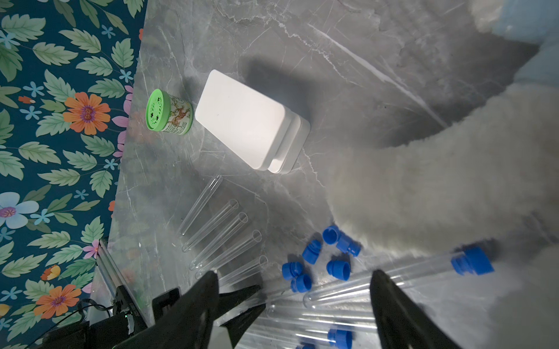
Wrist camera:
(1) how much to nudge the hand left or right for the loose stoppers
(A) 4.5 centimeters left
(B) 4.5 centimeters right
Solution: (B)
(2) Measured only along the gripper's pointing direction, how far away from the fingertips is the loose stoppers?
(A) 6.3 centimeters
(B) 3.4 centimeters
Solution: (A)
